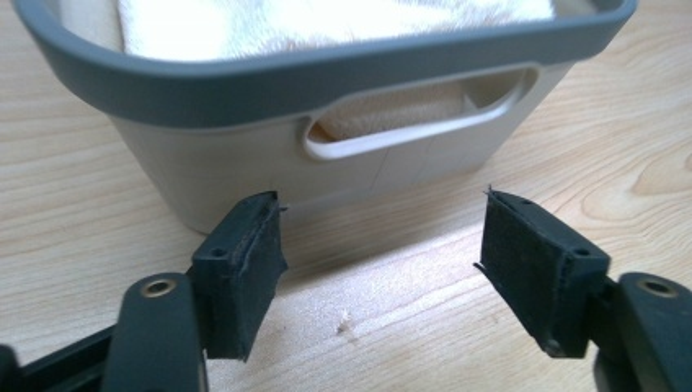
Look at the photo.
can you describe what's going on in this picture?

a light plastic basket with a grey-blue rim sits on a pale wood-grain surface, with some fluffy white fabric inside it. two dark gripper fingers are open in front of the basket, with nothing held between them.

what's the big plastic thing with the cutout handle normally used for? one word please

storage

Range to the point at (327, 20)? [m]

0.105 m.

